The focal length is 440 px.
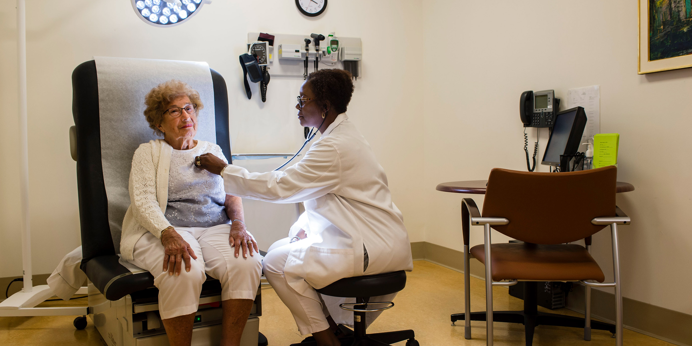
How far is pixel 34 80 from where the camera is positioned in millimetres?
2618

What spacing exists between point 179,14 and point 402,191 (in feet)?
6.81

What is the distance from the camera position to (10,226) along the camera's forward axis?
103 inches

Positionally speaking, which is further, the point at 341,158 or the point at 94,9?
the point at 94,9

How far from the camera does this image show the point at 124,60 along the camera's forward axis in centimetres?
201

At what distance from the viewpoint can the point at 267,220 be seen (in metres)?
2.97

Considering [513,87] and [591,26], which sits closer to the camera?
[591,26]

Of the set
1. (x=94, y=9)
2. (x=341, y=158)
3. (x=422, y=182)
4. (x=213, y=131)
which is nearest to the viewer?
(x=341, y=158)

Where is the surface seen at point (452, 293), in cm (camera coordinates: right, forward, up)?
(66, 272, -75)

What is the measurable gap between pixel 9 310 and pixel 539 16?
3261 mm

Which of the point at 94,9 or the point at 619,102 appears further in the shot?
the point at 94,9

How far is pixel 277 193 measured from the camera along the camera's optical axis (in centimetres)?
158

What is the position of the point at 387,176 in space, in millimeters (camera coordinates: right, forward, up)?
(336, 3516, -27)

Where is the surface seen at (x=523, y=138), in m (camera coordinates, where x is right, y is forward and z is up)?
(1.09, 2.69, 0.21)

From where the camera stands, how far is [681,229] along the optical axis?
195 centimetres

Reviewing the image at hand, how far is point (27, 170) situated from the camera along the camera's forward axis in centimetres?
228

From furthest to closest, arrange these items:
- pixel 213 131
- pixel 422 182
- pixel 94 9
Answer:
pixel 422 182
pixel 94 9
pixel 213 131

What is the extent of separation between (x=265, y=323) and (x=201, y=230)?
72 centimetres

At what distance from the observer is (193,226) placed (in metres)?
1.83

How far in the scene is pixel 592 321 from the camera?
80.5 inches

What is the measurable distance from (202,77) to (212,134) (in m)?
0.29

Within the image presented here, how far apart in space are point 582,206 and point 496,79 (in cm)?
157

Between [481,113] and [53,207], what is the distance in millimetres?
2834
